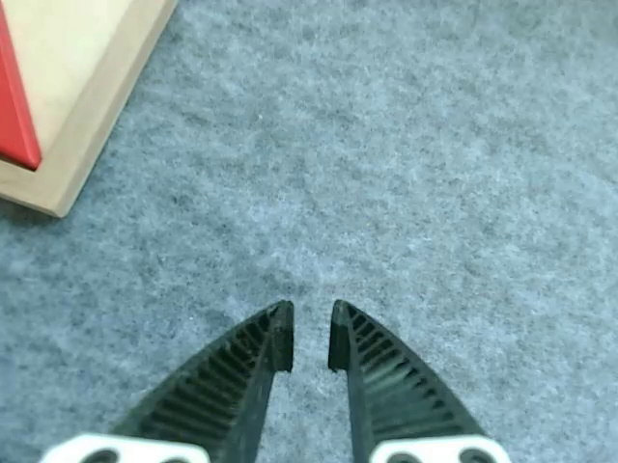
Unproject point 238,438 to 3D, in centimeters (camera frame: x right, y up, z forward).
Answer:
(-1.5, -3.8, 8.0)

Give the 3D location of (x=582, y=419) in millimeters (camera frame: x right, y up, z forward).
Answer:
(94, -67, 157)

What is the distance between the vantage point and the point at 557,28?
19.8 cm

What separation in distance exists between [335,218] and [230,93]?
60mm

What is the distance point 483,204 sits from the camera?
16.9 cm

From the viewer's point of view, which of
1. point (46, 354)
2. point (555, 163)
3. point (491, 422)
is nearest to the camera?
point (46, 354)

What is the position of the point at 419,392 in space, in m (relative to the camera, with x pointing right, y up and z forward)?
(0.020, -0.033, 0.089)

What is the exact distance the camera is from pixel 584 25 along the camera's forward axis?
202mm

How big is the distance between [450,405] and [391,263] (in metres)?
0.075

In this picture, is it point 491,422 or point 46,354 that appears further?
point 491,422

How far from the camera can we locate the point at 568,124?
18.7 cm

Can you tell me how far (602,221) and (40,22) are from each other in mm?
224

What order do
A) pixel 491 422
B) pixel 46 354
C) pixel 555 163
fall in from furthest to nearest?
1. pixel 555 163
2. pixel 491 422
3. pixel 46 354

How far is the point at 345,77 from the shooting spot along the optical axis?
171 mm

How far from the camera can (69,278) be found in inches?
5.34

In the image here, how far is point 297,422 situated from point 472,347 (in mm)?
66

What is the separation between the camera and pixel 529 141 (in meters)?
0.181

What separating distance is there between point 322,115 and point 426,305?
8.0 cm

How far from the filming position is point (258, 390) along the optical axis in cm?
9.5

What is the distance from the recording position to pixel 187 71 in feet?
0.521

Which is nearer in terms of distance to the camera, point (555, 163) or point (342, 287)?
point (342, 287)

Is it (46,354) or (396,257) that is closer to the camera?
(46,354)

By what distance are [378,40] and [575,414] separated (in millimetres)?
161
